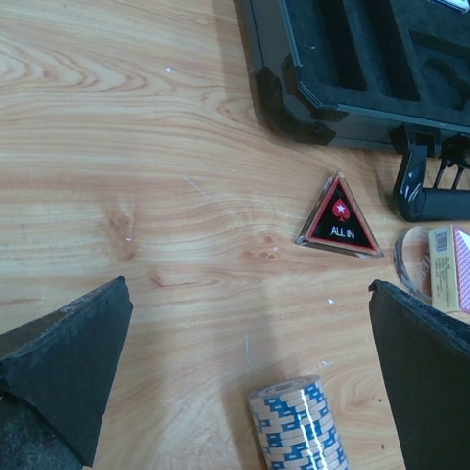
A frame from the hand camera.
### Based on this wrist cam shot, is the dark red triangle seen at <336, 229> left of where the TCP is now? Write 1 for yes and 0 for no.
0

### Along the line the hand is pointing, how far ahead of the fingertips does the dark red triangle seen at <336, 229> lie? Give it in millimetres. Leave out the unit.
107

